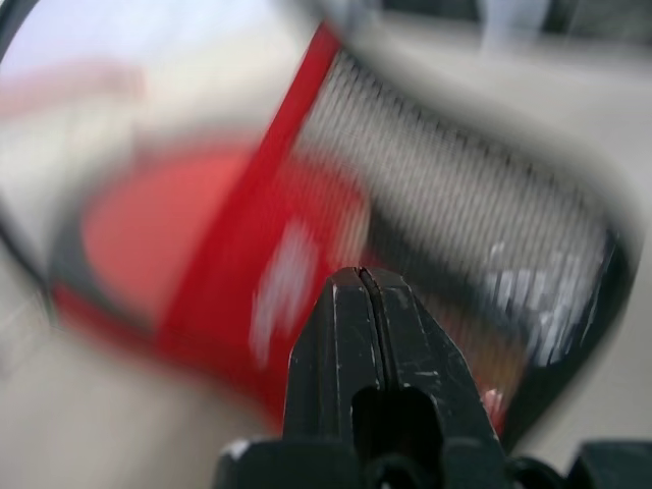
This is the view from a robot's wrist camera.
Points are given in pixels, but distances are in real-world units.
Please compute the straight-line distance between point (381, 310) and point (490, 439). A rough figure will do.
Roughly 25 millimetres.
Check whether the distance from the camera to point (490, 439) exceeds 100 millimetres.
No.
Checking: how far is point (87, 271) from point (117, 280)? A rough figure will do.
Roughly 22 millimetres.
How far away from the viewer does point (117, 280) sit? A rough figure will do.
Roughly 196 millimetres.
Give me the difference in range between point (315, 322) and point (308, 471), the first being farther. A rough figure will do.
Roughly 26 millimetres.
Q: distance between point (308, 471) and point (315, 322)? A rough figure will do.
Roughly 29 millimetres.
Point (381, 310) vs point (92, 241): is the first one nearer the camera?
Yes.
